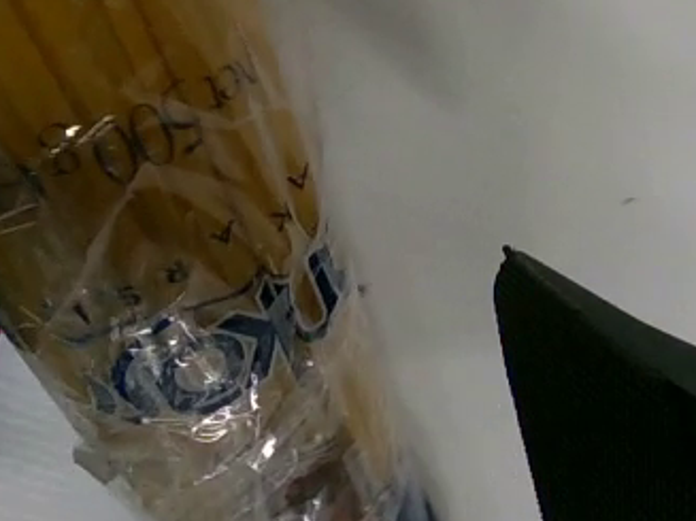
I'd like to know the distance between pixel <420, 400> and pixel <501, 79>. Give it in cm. 9
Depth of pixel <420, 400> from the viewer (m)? 0.22
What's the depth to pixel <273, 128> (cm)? 12
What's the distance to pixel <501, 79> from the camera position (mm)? 170
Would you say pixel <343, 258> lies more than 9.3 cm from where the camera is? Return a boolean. true
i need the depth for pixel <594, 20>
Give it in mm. 171
